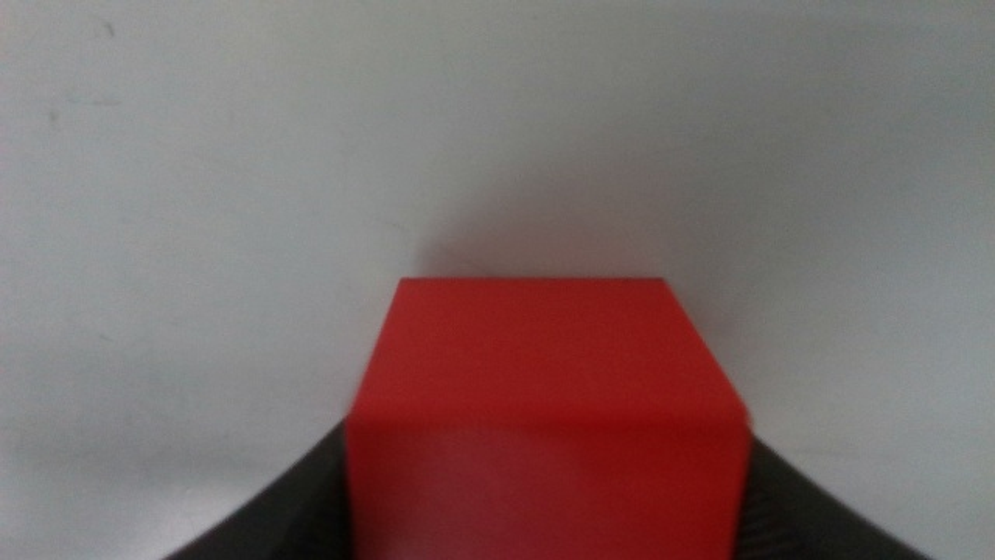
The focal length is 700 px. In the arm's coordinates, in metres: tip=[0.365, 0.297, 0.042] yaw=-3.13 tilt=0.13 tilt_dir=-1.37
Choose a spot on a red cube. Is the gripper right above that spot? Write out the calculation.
Red cube: at (543, 395)
Spot straight below the gripper: (528, 416)
Error right in the image ≈ 0.000 m
Error up in the image ≈ 0.024 m
Image right, in the arm's axes = (cos(yaw), sin(yaw)) = (cos(-3.13), sin(-3.13)) = (-1.000, -0.012)
Image up, in the arm's axes = (-sin(yaw), cos(yaw)) = (0.012, -1.000)
Move = error right * image right + error up * image up = 0.000 * (-1.000, -0.012) + 0.024 * (0.012, -1.000) = (0.000, -0.024) m
Target = tip + move = (0.365, 0.297) + (0.000, -0.024) = (0.365, 0.273) m
Length of the move = sqrt(0.000^2 + (-0.024)^2) = 0.024 m
Lined up (within 0.02 m)? 0.024 >= 0.02, so no
